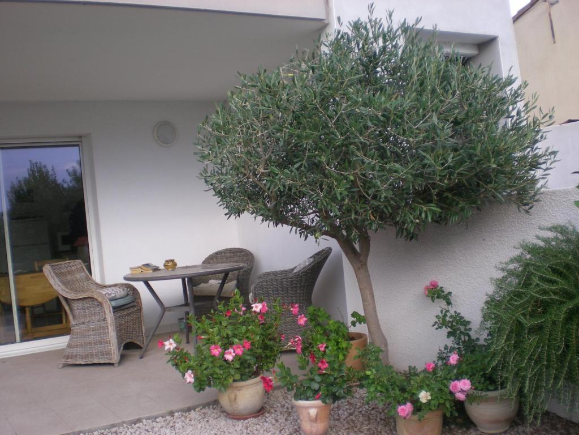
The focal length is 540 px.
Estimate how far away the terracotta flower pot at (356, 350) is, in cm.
365.4
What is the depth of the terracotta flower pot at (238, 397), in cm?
317.4
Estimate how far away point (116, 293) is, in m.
5.10
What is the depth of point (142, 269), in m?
5.10
